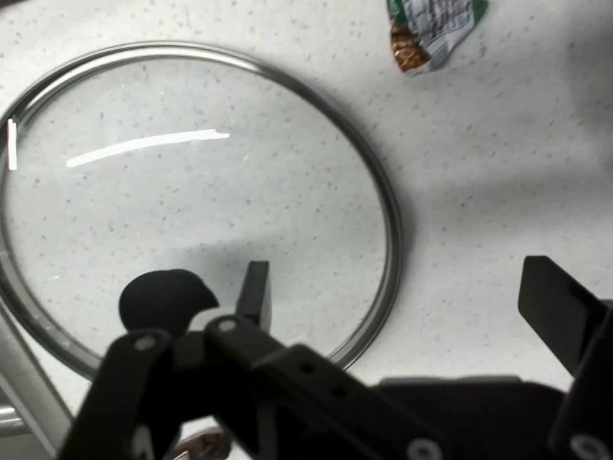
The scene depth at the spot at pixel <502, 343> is 35 cm.
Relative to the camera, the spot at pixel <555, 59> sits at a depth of 26 cm.
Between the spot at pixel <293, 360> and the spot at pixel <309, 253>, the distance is 23 cm.
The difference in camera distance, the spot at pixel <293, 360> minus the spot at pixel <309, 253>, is -23 cm.
